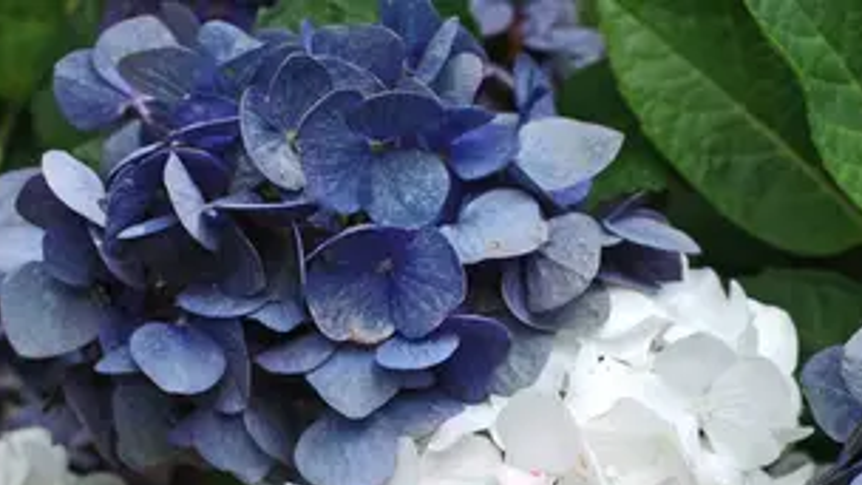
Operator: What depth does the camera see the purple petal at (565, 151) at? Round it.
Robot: 72 centimetres
